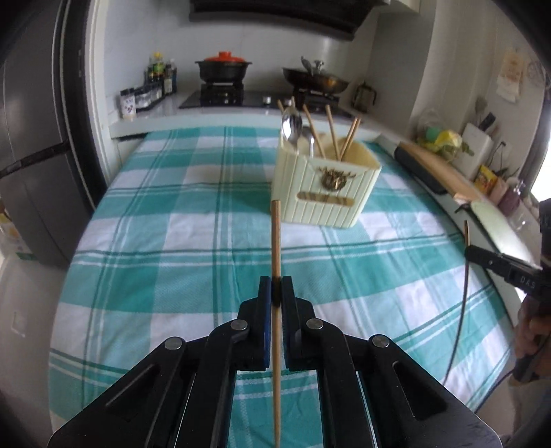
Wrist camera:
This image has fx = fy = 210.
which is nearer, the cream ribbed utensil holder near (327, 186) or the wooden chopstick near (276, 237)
the wooden chopstick
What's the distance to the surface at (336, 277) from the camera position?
29.4 cm
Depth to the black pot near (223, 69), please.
66.2 cm
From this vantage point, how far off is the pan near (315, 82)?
72.3 cm
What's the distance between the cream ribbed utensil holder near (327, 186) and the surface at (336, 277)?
13.4 cm
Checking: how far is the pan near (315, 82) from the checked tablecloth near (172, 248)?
83.2 cm
